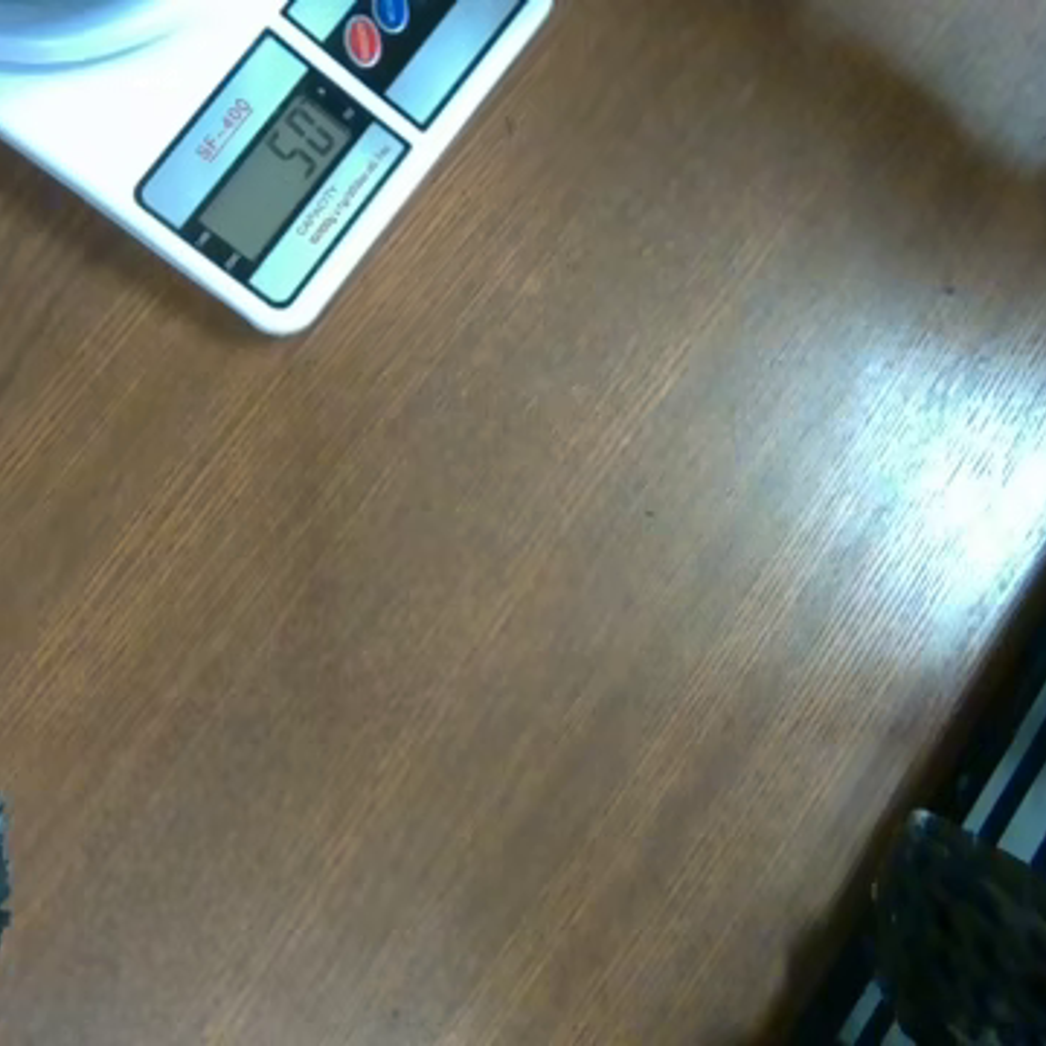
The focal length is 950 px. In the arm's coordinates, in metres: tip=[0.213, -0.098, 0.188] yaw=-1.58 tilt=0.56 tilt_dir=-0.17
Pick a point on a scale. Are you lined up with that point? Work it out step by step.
Scale: at (245, 120)
Going straight down, the gripper lands at: (389, 695)
Offset right in the image ≈ -0.047 m
Offset up in the image ≈ 0.174 m
Image right, in the arm's axes = (cos(yaw), sin(yaw)) = (cos(-1.58), sin(-1.58)) = (-0.009, -1.000)
Image up, in the arm's axes = (-sin(yaw), cos(yaw)) = (1.000, -0.009)
Move = offset right × image right + offset up × image up = -0.047 × (-0.009, -1.000) + 0.174 × (1.000, -0.009) = (0.174, 0.045) m
Goal = tip + move = (0.213, -0.098) + (0.174, 0.045) = (0.387, -0.053) m
Length of the move = √(0.174² + 0.045²) = 0.180 m
Lined up (within 0.02 m)? 0.180 ≥ 0.02, so no
